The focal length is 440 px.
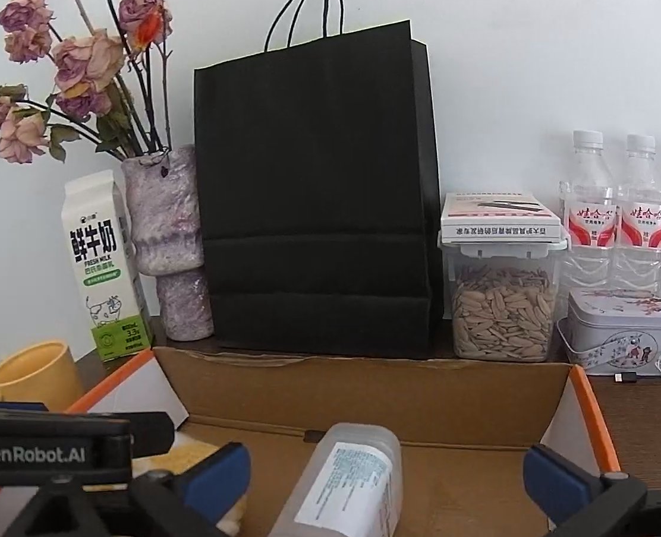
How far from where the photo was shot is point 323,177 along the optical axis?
0.422 m

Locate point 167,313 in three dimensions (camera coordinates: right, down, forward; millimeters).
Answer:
(-211, 52, 542)

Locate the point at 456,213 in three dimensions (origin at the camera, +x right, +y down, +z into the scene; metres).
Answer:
(0.102, -0.047, 0.355)

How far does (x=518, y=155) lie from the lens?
1.476 feet

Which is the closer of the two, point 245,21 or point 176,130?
point 245,21

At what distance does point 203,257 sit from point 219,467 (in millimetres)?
417

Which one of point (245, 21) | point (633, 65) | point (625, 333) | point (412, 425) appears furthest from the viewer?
point (245, 21)

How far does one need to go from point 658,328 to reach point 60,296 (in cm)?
98.0

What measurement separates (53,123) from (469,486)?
638 millimetres

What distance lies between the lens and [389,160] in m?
0.389

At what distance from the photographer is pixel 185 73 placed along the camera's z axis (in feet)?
1.838

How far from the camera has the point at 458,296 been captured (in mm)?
397

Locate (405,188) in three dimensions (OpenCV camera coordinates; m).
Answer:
(0.065, -0.073, 0.389)

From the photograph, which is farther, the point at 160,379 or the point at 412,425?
the point at 160,379

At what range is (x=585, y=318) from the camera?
1.124 ft

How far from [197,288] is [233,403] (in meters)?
0.231

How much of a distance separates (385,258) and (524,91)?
0.809 feet

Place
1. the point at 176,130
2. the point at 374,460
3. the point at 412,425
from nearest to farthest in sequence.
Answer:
1. the point at 374,460
2. the point at 412,425
3. the point at 176,130

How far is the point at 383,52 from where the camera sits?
0.364 metres

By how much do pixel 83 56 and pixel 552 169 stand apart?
516mm

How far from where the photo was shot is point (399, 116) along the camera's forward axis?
374mm

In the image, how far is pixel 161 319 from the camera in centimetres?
55.8

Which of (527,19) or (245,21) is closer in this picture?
(527,19)
